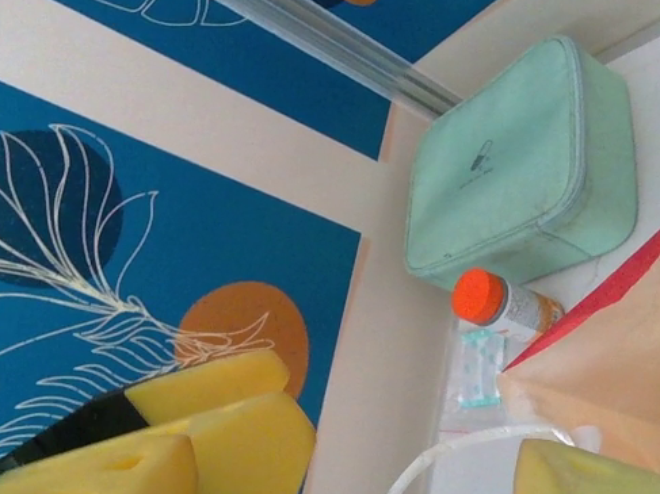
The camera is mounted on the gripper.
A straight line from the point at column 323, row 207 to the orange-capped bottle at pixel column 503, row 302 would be 27.8 centimeters long.
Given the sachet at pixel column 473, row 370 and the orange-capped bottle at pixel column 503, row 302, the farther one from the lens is the sachet.
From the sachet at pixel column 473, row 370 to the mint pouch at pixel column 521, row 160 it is 24.3 centimeters.
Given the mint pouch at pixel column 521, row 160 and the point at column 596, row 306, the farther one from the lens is the mint pouch at pixel column 521, row 160.
